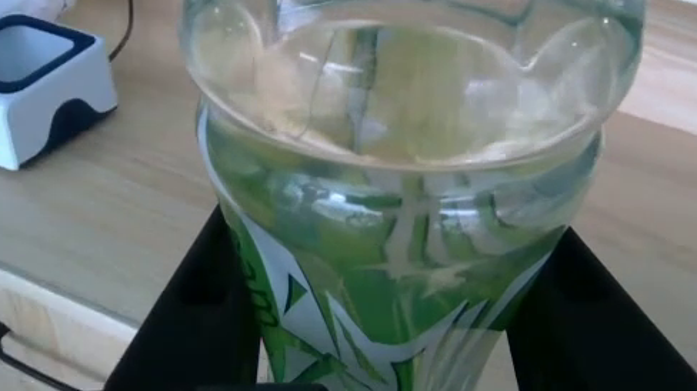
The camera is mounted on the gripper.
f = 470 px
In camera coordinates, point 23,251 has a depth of 305 millimetres.
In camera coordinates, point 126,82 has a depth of 465 millimetres.
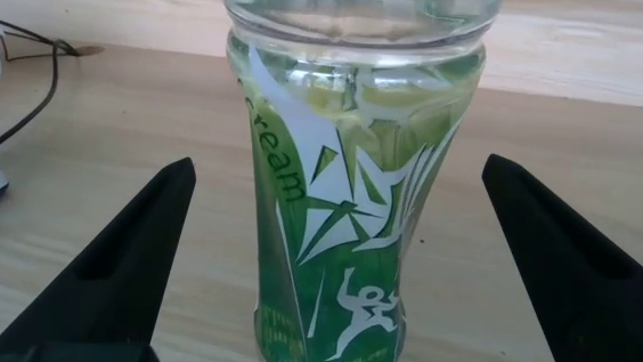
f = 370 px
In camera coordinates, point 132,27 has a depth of 567 millimetres.
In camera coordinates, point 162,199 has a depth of 99 millimetres.
